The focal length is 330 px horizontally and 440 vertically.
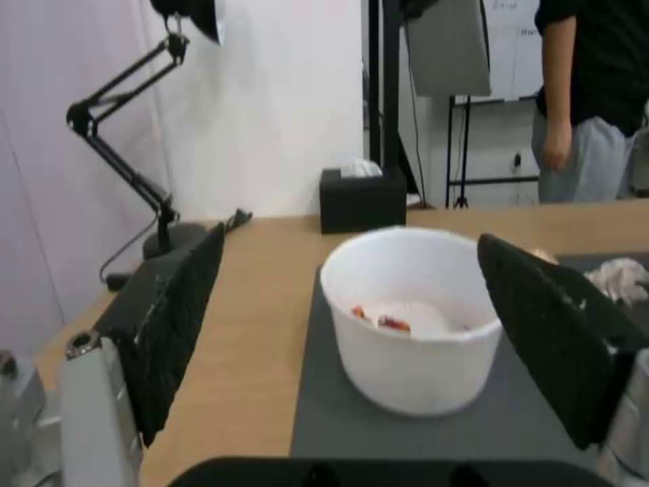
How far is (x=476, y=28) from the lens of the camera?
1.643 metres

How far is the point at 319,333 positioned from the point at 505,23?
9.407 feet

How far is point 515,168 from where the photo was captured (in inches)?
118.09

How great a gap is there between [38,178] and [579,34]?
64.88 inches

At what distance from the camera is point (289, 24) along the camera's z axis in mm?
788

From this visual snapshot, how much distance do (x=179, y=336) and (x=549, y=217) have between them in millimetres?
898

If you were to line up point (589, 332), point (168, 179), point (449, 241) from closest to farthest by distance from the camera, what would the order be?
point (589, 332), point (449, 241), point (168, 179)

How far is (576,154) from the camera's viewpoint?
1.128 metres

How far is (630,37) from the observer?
101.5cm

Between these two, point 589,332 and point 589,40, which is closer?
point 589,332

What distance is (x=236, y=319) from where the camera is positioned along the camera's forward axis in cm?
53.7

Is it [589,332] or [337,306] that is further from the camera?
[337,306]

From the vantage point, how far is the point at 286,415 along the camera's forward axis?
1.249 ft

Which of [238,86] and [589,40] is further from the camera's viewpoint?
[589,40]

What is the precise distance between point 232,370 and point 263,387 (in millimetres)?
55

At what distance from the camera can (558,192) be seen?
1207 mm

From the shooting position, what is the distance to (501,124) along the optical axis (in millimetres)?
2906

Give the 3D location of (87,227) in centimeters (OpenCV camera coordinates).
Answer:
(-66.7, -3.7, 92.7)

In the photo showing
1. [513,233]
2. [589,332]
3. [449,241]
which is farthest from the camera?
[513,233]

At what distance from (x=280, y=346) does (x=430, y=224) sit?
0.482 m

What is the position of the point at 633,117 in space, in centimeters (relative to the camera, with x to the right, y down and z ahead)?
(102.3, -31.5, 108.1)

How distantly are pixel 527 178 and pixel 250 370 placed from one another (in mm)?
3166

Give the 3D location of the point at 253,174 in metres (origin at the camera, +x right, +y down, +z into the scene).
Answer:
(-0.186, -0.143, 0.888)
